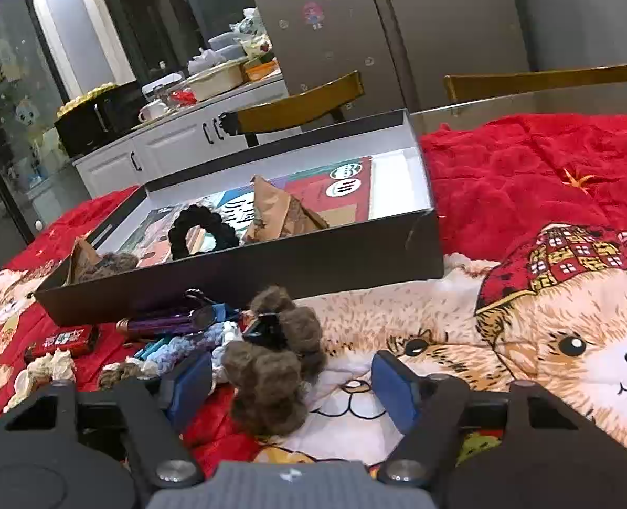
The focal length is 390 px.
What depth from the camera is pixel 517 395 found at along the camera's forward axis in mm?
78

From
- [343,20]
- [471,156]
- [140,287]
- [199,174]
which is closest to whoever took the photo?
[140,287]

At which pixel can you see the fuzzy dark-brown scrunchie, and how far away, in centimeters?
(271,377), 12.5 centimeters

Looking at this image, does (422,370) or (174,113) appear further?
(174,113)

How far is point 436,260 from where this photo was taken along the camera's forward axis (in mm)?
198

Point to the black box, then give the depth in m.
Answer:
[243,272], 0.222 m

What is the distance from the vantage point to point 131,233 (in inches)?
16.27

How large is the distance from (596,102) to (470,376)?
1.662 ft

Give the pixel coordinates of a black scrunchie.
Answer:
[202, 232]

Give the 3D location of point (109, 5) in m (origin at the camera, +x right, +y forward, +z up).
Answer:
(-1.275, 1.890, 1.620)

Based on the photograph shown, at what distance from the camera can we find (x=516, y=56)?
3.922 feet

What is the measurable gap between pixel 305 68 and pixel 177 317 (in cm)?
130.3

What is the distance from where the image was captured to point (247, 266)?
0.22 m

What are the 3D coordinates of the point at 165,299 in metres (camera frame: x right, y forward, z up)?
(-0.099, 0.247, -0.029)

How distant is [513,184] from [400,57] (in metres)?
1.22

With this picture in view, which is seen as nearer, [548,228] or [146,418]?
[146,418]

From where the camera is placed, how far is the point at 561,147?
0.28m

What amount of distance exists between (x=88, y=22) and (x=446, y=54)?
84.10 inches

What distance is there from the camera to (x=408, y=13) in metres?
1.17

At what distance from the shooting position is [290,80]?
53.01 inches
